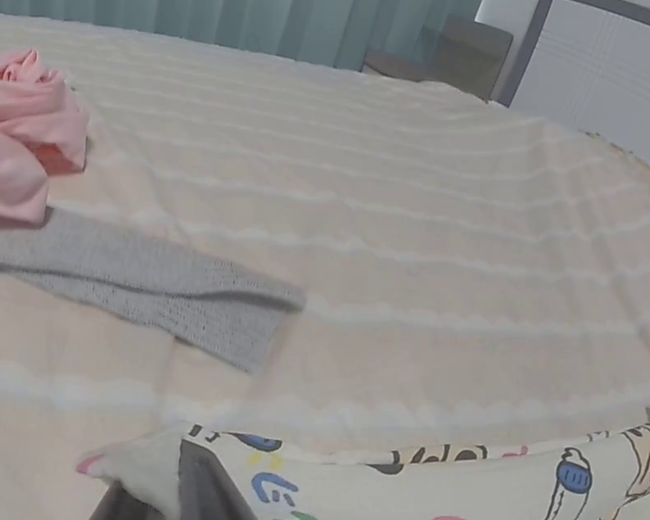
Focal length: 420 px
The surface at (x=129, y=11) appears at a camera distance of 101 centimeters.
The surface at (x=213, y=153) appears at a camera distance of 41 centimeters.
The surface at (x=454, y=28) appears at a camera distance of 147 centimeters.
